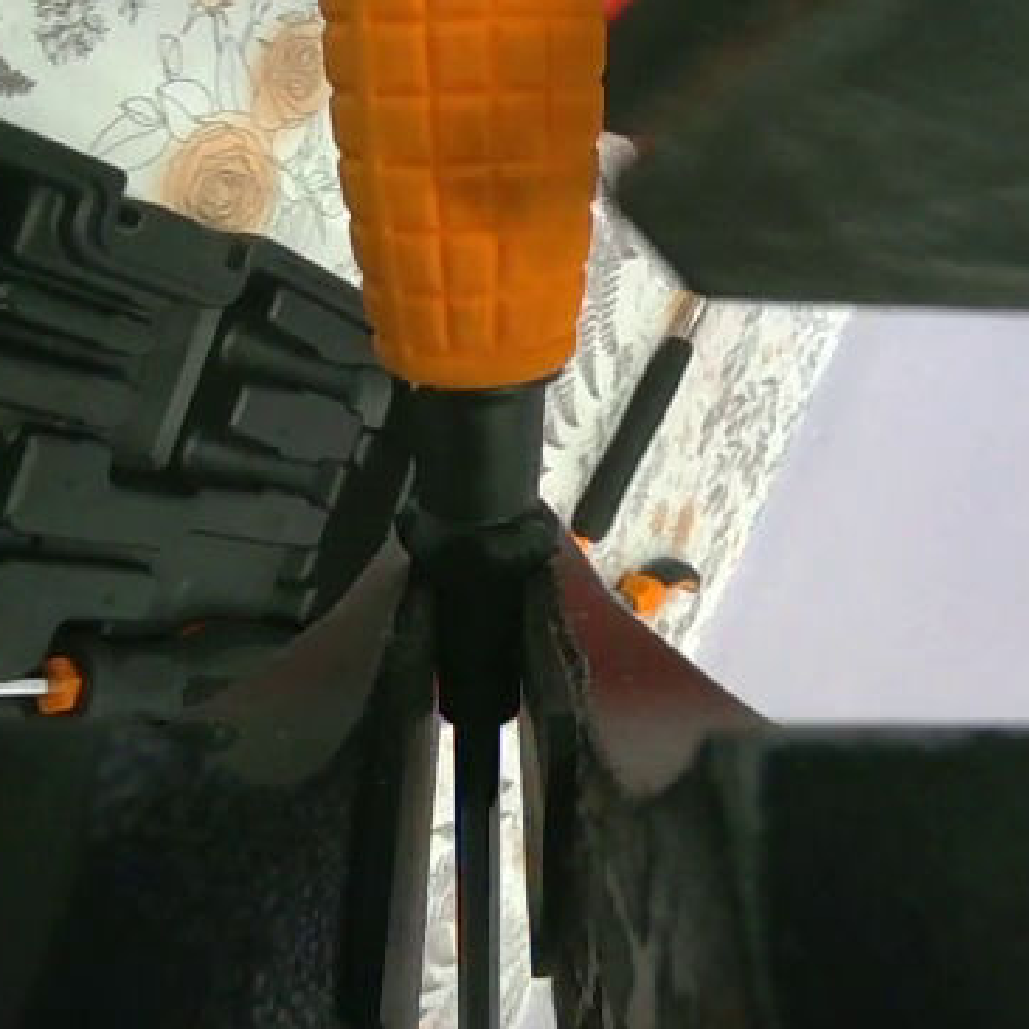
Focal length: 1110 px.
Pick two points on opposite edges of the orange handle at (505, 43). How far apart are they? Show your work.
Physical size: about 2.4 cm
Edge pixels: (328, 49), (604, 40)
Size in the image = sqrt((604 - 328)^2 + (49 - 40)^2) = 276 px
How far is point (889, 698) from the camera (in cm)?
67.4
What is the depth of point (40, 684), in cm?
26.2
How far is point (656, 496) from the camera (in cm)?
58.9
